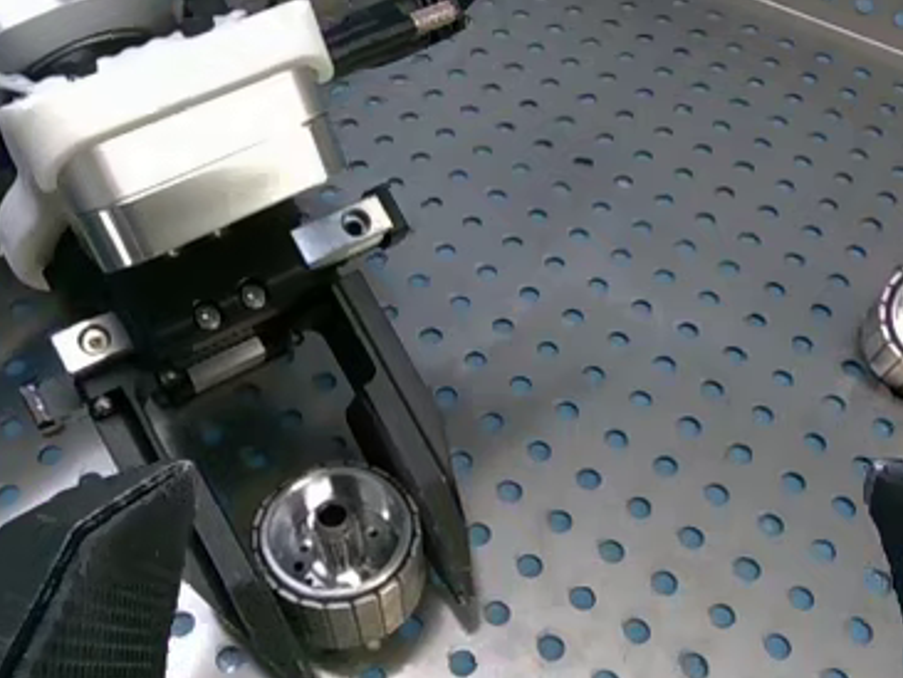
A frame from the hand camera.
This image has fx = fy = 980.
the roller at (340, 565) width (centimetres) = 3.4
